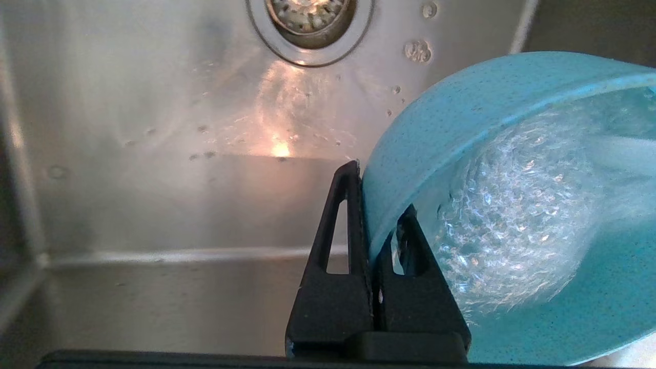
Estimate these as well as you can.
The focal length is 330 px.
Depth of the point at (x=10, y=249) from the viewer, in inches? 10.8 in
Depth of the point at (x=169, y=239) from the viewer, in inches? 13.3 in
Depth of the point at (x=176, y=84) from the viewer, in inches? 11.2 in
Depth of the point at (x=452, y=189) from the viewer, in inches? 5.5 in
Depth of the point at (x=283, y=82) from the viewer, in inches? 12.5 in
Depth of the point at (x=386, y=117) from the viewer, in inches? 14.6 in
